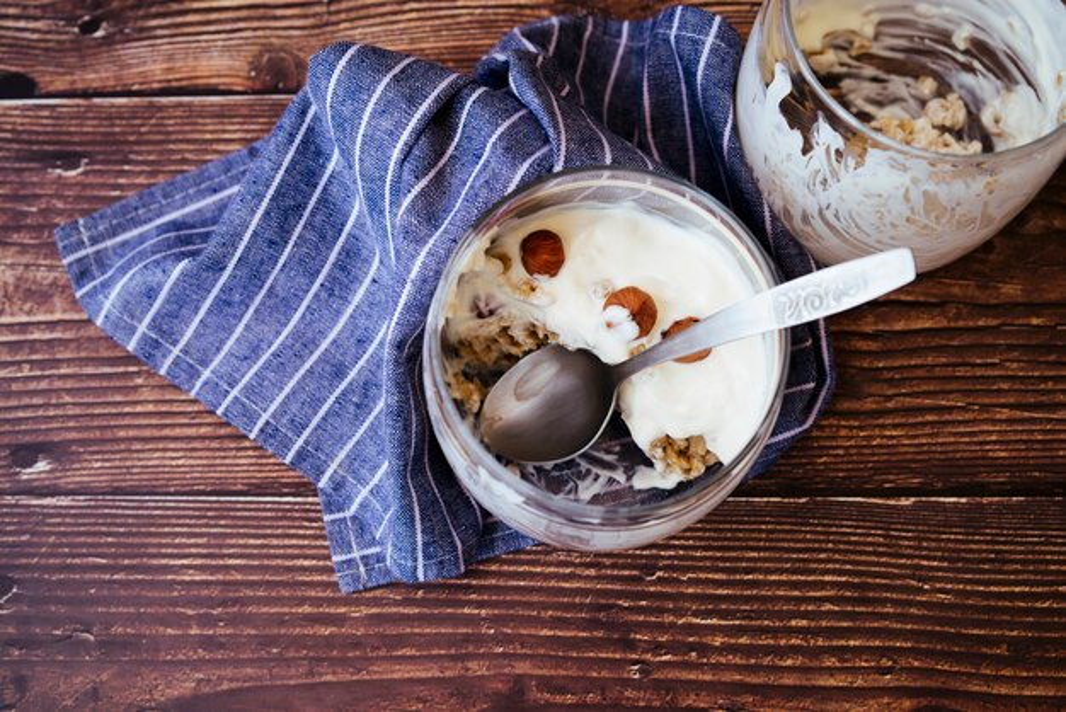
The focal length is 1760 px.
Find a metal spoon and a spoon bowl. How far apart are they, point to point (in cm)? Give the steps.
Metal spoon: pixel (590, 387), depth ≈ 48.3 cm
Spoon bowl: pixel (549, 406), depth ≈ 48.6 cm
Difference in the image plane ≈ 1.2 cm
Depth difference = 48.6 - 48.3 = 0.3 cm
Straight-line distance = √(difference in the image plane² + depth difference²) = √(1.2² + 0.3²) = 1.2 cm
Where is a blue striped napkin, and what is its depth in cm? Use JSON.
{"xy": [377, 241], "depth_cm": 52.8}
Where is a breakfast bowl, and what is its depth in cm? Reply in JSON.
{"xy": [593, 307], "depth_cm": 49.2}
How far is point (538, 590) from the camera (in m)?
0.534
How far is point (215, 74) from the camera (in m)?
0.573
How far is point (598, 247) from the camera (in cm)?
49.9
